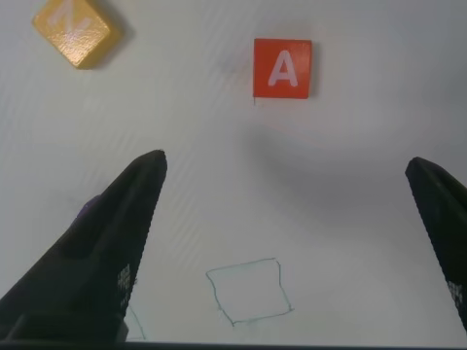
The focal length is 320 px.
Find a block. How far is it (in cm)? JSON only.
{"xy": [281, 62], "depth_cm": 16.4}
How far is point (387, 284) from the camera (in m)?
0.223
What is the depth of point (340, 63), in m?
0.179
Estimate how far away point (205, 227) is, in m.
0.208
